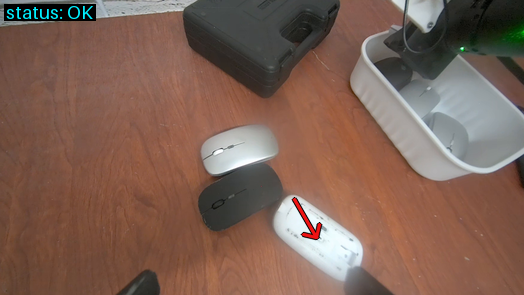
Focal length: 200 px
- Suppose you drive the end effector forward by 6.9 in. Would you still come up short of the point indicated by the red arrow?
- No
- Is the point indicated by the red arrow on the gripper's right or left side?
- Right
